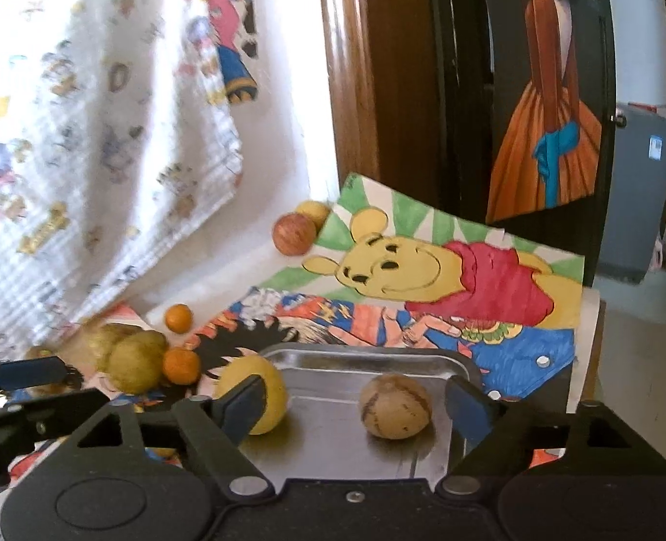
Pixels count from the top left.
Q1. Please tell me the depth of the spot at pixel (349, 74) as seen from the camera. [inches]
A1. Relative to the camera, the spot at pixel (349, 74) sits at a depth of 19.0 in.

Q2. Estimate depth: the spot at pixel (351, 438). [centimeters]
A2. The spot at pixel (351, 438) sits 24.4 cm from the camera.

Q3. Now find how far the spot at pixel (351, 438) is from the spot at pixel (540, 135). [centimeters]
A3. Measured in 3D, the distance from the spot at pixel (540, 135) to the spot at pixel (351, 438) is 86.6 cm.

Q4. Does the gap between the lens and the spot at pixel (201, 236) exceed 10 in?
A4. Yes

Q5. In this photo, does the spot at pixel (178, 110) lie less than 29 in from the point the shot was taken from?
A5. Yes

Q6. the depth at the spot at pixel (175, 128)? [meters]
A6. Seen from the camera, the spot at pixel (175, 128) lies at a depth of 0.390 m.

